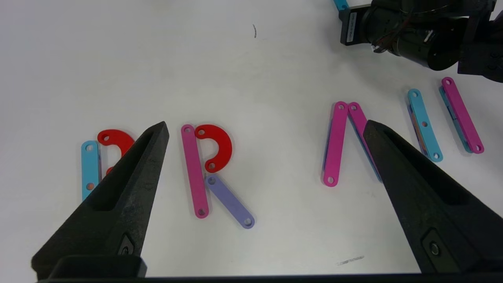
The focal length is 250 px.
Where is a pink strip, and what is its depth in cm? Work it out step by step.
Location: (196, 181)
Endpoints: (186, 124), (202, 217)
Size in the image = √((202 - 186)² + (217 - 124)²) = 94 px
True size ≈ 13.0 cm
Depth = focal length · true size / size in the image = 250 · 13.0 / 94 = 34.6 cm
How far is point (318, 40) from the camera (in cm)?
44.1
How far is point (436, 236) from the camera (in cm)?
7.7
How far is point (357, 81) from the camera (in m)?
0.418
